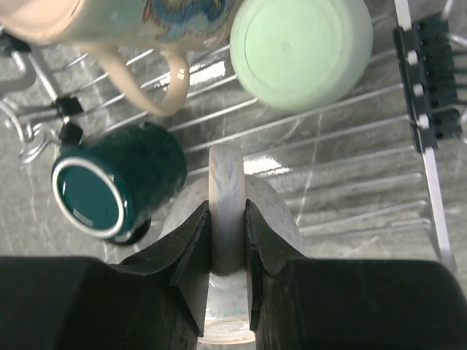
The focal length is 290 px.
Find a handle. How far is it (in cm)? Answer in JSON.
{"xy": [106, 54], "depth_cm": 14.6}
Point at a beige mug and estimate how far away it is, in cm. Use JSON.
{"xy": [176, 27], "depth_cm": 15.6}
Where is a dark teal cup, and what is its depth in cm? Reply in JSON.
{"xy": [114, 179], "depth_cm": 21.1}
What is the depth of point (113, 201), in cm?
21.6
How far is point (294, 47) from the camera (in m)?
0.115
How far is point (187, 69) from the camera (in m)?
0.224
